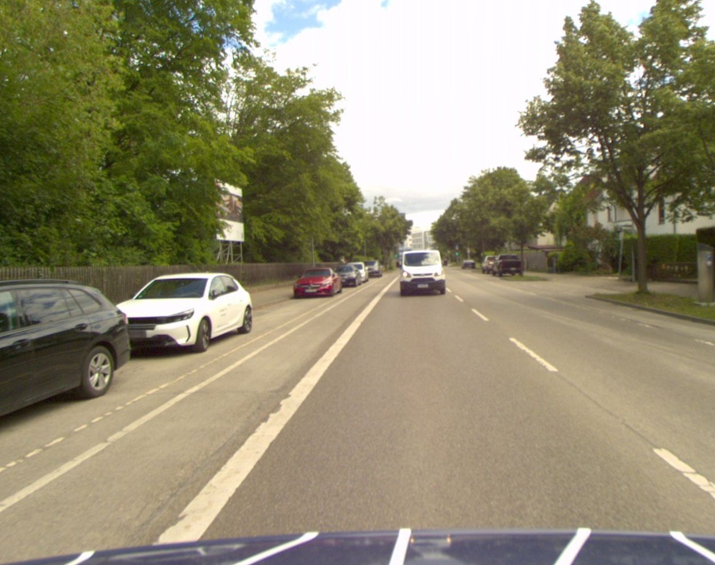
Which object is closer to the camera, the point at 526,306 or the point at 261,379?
the point at 261,379

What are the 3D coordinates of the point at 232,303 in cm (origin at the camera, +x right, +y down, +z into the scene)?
(-258, 42, 1163)

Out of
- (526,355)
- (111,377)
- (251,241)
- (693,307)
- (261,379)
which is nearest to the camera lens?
(111,377)

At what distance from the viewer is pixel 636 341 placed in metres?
9.69

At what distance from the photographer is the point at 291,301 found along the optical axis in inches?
943

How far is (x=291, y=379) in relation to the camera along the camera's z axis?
7913 mm

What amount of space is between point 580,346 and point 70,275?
12.1 m

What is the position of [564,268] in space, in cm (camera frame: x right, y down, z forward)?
(1671, -116, 4078)

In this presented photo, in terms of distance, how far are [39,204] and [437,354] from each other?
1044cm

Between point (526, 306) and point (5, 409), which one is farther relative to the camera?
point (526, 306)

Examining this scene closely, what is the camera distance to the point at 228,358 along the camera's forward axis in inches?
392

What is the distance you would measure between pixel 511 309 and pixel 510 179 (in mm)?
61047

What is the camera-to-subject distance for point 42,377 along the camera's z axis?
5886 mm

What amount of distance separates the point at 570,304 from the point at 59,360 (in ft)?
49.0

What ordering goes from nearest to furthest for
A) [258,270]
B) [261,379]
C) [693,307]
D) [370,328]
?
[261,379]
[370,328]
[693,307]
[258,270]

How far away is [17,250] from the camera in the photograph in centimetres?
1259

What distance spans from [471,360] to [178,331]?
5.01 meters

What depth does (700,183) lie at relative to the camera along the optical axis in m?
17.8

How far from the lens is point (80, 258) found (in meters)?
14.7

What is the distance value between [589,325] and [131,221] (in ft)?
47.5

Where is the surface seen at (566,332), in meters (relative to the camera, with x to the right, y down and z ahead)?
(4.52, 1.06, 10.98)

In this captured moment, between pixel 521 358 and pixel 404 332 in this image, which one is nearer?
pixel 521 358

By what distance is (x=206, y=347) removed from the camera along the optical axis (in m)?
10.3
